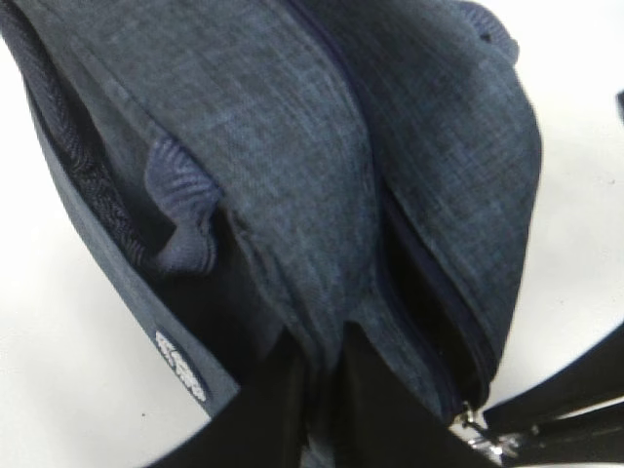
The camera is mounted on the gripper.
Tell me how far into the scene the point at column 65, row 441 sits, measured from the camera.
0.269m.
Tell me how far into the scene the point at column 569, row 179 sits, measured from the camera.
0.307m.
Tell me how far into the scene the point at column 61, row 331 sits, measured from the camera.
0.297m.
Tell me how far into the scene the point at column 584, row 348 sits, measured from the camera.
0.263m.
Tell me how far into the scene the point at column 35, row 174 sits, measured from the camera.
0.352m.
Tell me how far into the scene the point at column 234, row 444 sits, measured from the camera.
0.066m.
